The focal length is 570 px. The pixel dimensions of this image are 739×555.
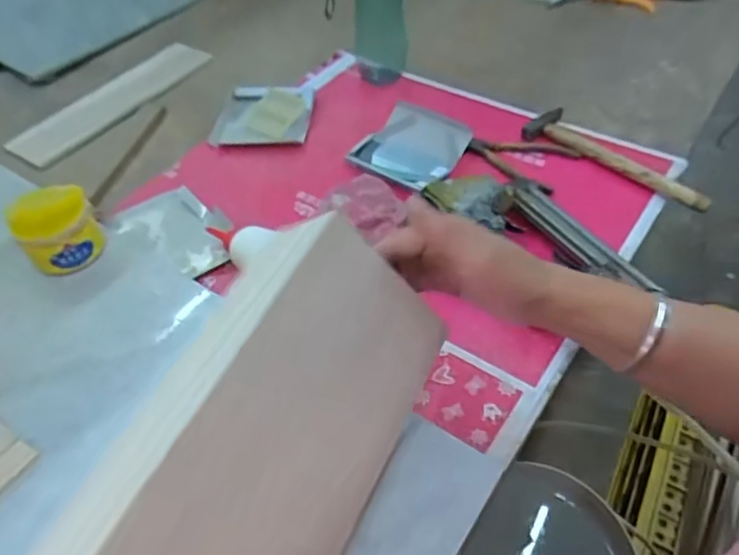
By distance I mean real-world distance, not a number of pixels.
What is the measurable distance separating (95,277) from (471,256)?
0.443 m

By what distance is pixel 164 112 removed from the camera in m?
0.878

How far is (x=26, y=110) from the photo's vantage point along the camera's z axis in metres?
0.883

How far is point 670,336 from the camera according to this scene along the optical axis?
0.372 meters

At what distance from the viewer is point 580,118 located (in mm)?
786

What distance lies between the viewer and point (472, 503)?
44.5 centimetres

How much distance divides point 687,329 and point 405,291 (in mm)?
185

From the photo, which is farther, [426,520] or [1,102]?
[1,102]

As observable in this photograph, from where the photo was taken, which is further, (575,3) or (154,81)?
(575,3)

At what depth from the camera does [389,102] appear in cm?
88.7

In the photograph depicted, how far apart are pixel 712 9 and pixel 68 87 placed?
112.1 cm

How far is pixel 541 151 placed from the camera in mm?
752

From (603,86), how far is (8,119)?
0.910 m

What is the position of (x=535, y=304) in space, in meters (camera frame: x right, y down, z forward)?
(0.111, 0.018, 0.381)

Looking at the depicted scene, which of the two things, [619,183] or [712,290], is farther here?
[712,290]

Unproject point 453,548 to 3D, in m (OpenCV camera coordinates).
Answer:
(0.062, 0.201, 0.423)

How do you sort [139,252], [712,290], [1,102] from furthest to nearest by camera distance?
[712,290], [1,102], [139,252]

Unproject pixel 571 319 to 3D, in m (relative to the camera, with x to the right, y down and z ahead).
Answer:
(0.136, 0.029, 0.385)

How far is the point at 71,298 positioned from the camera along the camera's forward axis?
0.593m

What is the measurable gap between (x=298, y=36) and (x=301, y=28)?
0.018m

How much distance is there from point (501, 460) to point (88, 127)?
743mm

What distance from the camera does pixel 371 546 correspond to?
42.3 centimetres

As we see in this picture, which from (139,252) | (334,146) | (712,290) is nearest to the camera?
(139,252)
